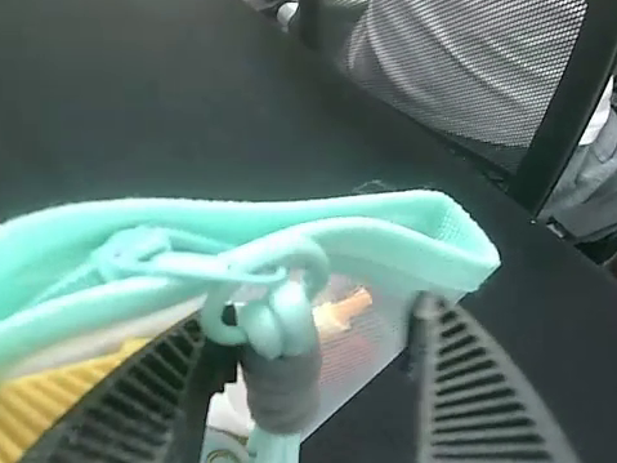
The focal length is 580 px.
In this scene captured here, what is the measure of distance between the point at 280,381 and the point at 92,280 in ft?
0.147

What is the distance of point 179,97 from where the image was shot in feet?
1.635

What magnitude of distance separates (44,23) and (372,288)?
1.653ft

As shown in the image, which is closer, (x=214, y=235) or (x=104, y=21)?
(x=214, y=235)

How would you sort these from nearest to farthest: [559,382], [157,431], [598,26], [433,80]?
[157,431] → [559,382] → [598,26] → [433,80]

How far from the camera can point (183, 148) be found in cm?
45.4

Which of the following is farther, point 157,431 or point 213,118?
point 213,118

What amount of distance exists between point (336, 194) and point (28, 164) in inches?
8.88

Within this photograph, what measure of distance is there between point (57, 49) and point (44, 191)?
7.07 inches

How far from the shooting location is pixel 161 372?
103 mm

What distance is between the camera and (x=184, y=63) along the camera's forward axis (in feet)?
1.753

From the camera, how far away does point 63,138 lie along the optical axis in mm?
429

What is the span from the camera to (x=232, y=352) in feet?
0.396

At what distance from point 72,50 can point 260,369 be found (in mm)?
474

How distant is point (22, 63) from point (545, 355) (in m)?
0.460

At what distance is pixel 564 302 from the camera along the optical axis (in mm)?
437

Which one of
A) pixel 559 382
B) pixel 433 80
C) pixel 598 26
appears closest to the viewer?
pixel 559 382

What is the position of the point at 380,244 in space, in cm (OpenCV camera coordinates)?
(1.6, 0.3, 12.7)

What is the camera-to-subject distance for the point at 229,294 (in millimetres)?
107

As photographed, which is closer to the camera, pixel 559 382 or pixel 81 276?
pixel 81 276

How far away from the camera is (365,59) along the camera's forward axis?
2.389 ft

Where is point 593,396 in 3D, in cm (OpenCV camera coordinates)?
(18.2, 10.6, 38.4)

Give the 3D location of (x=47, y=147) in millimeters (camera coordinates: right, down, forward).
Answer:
(-190, -61, 418)
